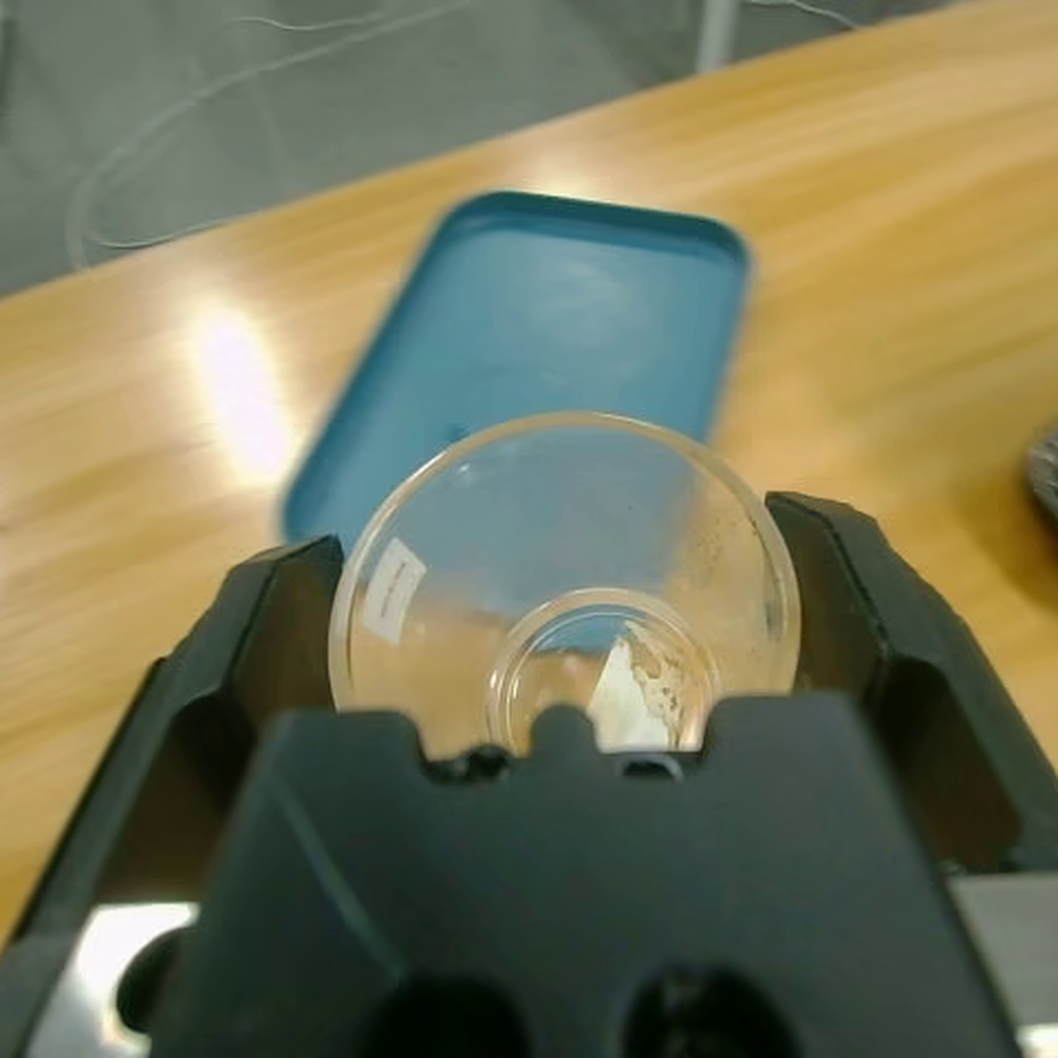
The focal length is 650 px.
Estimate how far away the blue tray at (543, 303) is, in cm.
32.0
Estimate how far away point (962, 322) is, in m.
0.311
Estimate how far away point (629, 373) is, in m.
0.310
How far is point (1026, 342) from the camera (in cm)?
30.3
